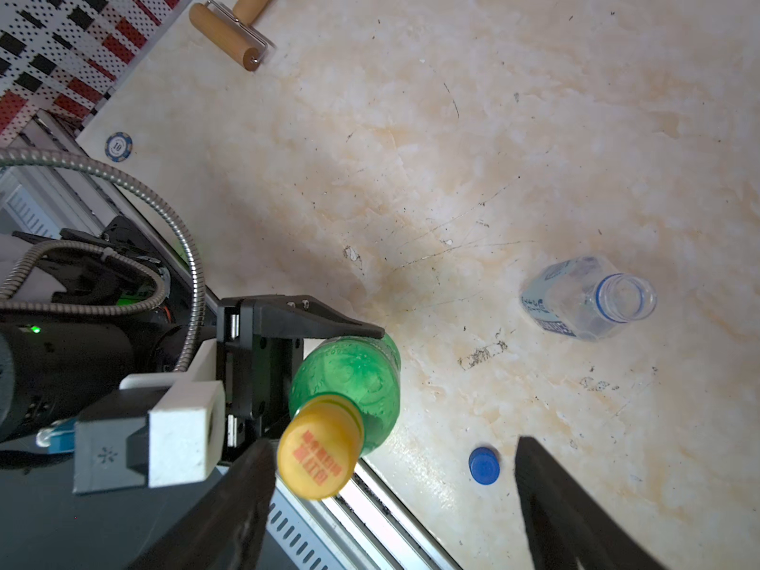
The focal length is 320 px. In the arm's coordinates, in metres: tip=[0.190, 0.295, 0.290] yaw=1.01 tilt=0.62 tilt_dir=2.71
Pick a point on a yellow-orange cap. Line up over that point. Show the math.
Yellow-orange cap: pixel (312, 461)
Spot straight below the gripper: (419, 365)
Gap right in the picture: about -0.032 m
Gap up in the picture: about -0.006 m
Picture right, in the arm's axes = (cos(yaw), sin(yaw)) = (cos(1.01), sin(1.01)) = (0.532, 0.847)
Picture up, in the arm's axes = (-sin(yaw), cos(yaw)) = (-0.847, 0.532)
Move = gap right * picture right + gap up * picture up = -0.032 * (0.532, 0.847) + (-0.006) * (-0.847, 0.532) = (-0.012, -0.030) m
Goal = tip + move = (0.190, 0.295) + (-0.012, -0.030) = (0.178, 0.265) m
Length of the move = sqrt((-0.012)^2 + (-0.030)^2) = 0.032 m
Already lined up (within 0.02 m)? 0.032 >= 0.02, so no
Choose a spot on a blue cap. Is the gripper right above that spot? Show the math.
Blue cap: pixel (483, 460)
Spot straight below the gripper: (419, 365)
Gap right in the picture: about 0.069 m
Gap up in the picture: about -0.090 m
Picture right, in the arm's axes = (cos(yaw), sin(yaw)) = (cos(1.01), sin(1.01)) = (0.532, 0.847)
Picture up, in the arm's axes = (-sin(yaw), cos(yaw)) = (-0.847, 0.532)
Move = gap right * picture right + gap up * picture up = 0.069 * (0.532, 0.847) + (-0.090) * (-0.847, 0.532) = (0.113, 0.011) m
Goal = tip + move = (0.190, 0.295) + (0.113, 0.011) = (0.303, 0.306) m
Length of the move = sqrt(0.113^2 + 0.011^2) = 0.114 m
Lined up (within 0.02 m)? 0.114 >= 0.02, so no
